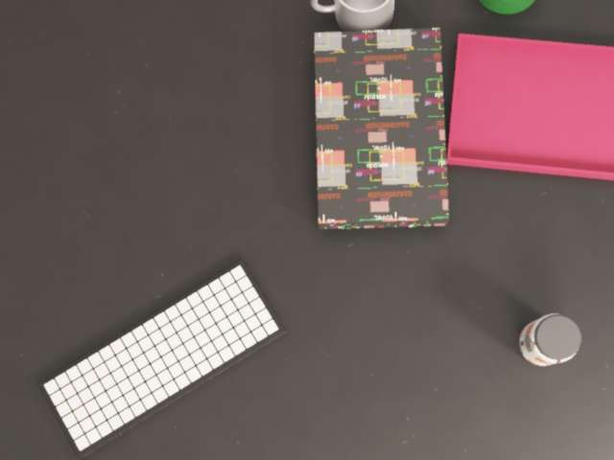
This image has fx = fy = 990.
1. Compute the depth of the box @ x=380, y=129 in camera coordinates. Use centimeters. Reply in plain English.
Somewhere near 147 cm.
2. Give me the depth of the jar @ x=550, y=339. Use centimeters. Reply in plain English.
I'd estimate 132 cm.
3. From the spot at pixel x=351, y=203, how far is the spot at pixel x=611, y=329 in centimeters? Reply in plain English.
42 cm or so.
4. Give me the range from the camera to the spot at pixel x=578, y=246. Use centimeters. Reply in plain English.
About 147 cm from the camera.
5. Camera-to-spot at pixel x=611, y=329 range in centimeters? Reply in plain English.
Roughly 145 cm from the viewpoint.
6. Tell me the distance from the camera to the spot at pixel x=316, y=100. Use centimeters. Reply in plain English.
Close to 148 cm.
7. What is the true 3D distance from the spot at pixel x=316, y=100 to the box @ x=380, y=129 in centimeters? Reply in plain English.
Close to 11 cm.
